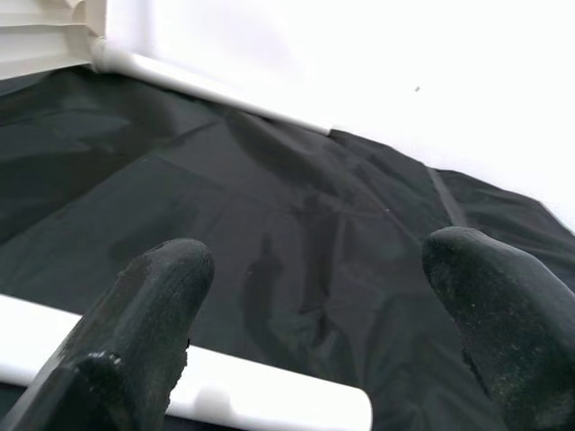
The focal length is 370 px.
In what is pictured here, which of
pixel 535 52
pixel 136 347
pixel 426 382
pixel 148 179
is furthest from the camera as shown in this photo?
pixel 535 52

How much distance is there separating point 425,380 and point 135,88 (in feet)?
1.642

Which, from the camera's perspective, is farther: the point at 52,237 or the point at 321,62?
the point at 321,62

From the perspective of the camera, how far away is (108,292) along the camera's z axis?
0.228 ft

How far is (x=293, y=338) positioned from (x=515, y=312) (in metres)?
0.162

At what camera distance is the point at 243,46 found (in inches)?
21.75

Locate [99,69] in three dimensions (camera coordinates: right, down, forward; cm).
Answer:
(-27.4, -20.8, 53.9)

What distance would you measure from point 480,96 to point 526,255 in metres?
0.526

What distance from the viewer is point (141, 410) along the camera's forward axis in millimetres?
65

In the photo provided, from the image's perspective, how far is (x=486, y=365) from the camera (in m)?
0.075

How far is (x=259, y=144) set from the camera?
1.420 ft

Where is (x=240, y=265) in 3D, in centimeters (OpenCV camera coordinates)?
(-3.1, 3.8, 25.2)

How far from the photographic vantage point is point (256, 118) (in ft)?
1.743

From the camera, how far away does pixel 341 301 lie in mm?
246

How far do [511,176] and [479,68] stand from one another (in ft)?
0.548

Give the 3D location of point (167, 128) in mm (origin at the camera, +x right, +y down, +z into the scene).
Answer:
(-131, -91, 407)

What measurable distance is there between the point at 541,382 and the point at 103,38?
0.631m

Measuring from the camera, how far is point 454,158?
553 mm

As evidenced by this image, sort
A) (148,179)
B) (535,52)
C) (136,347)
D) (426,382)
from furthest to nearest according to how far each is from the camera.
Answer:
(535,52)
(148,179)
(426,382)
(136,347)

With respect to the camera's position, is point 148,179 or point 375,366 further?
point 148,179

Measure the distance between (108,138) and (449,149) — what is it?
466 millimetres

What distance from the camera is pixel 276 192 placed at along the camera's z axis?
0.342 meters
